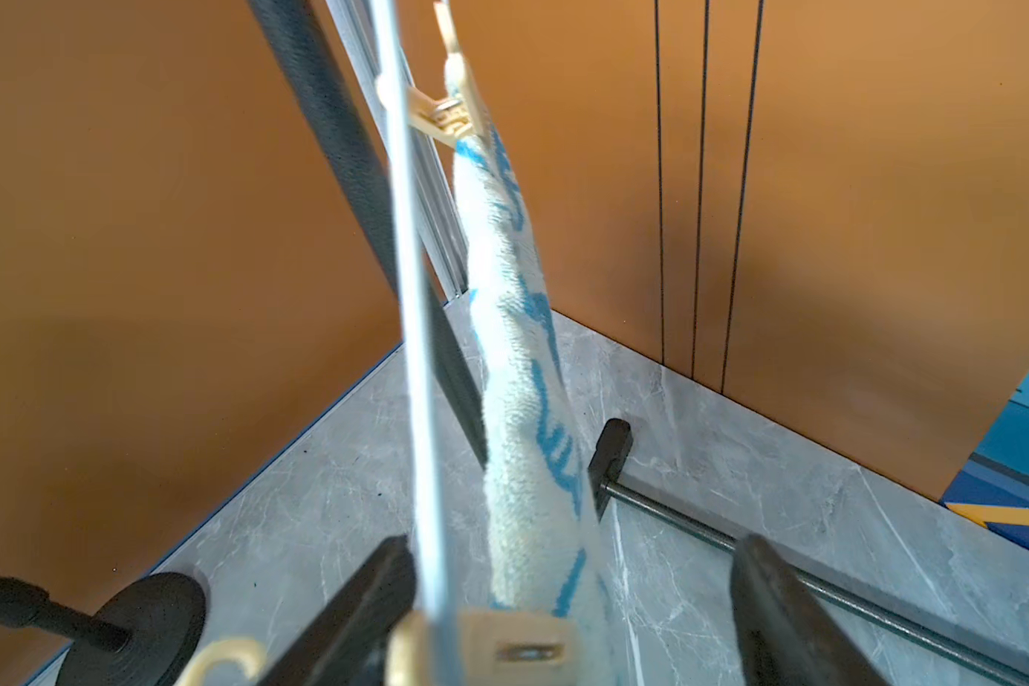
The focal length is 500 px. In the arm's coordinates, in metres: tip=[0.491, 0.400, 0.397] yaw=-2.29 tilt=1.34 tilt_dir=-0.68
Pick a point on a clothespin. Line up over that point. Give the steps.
Clothespin: at (490, 653)
Where the gripper would land: below the picture
Offset right in the picture: about -0.014 m
Offset up in the picture: about -0.014 m, after correcting for the viewing angle (in raw pixels, the point is above the landing spot)
Picture right, in the arm's axes = (cos(yaw), sin(yaw)) = (cos(-2.29), sin(-2.29)) = (-0.659, -0.752)
Picture up, in the arm's axes = (-sin(yaw), cos(yaw)) = (0.752, -0.659)
Move = offset right * picture right + offset up * picture up = -0.014 * (-0.659, -0.752) + (-0.014) * (0.752, -0.659) = (-0.001, 0.020) m
Target = tip + move = (0.491, 0.400) + (-0.001, 0.020) = (0.490, 0.420) m
Length of the move = sqrt((-0.001)^2 + 0.020^2) = 0.02002 m
Lined up before moving (within 0.02 m)? 0.02002 >= 0.02, so no
